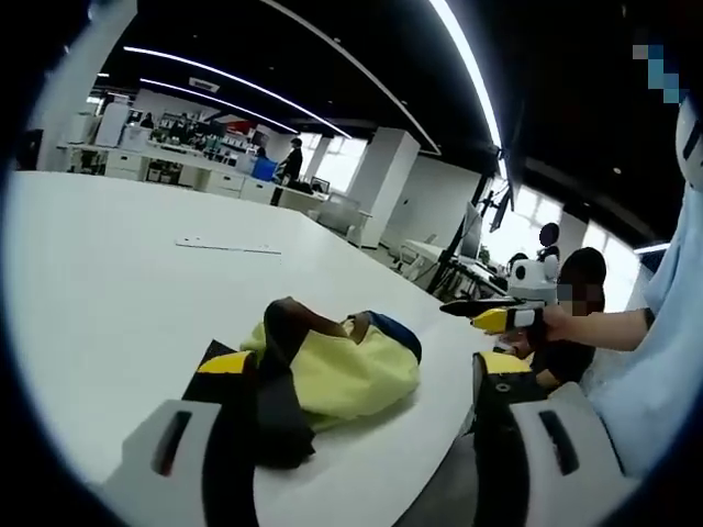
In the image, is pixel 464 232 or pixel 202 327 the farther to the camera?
pixel 464 232

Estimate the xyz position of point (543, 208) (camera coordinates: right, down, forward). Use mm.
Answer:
(3721, -1024, 3630)

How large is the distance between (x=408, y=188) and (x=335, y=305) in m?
5.279

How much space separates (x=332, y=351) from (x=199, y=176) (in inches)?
110.64

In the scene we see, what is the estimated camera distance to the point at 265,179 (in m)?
2.387

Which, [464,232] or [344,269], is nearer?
[344,269]

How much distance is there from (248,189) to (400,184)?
3311mm

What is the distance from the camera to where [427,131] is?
3.990m

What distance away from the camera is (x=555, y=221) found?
3.464 meters

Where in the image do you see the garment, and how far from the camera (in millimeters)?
[330,368], 226 millimeters

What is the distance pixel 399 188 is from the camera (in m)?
4.686

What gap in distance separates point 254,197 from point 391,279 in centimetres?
204.6

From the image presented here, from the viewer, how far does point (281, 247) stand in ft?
2.100

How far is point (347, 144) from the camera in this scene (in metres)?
5.562

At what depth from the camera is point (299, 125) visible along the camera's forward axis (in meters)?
5.666

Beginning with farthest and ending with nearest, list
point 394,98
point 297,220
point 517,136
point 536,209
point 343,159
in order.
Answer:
point 343,159 > point 536,209 > point 394,98 > point 297,220 > point 517,136

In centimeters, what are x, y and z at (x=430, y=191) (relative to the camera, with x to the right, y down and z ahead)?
(154.4, -151.8, 502.3)

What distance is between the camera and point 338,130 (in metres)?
5.260
